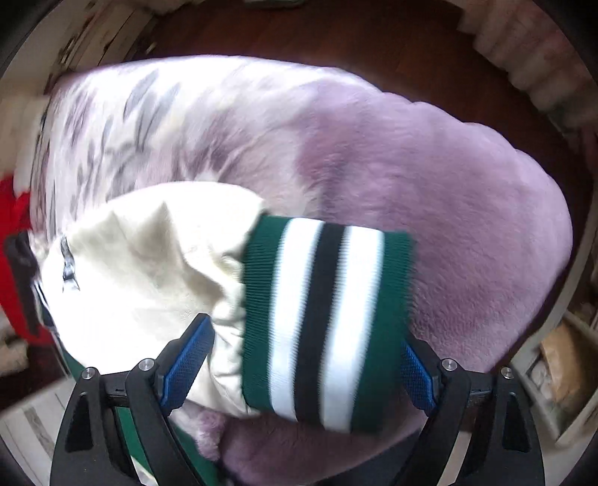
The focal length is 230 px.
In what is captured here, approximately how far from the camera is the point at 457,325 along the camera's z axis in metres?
0.12

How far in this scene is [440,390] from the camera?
0.203 feet

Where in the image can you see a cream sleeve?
[150, 268]

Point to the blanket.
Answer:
(449, 205)

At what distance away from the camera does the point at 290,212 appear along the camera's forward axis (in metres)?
0.15

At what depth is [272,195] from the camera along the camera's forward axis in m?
0.15

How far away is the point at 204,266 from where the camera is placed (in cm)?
11.9

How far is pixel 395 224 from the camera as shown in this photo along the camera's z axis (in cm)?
13.4
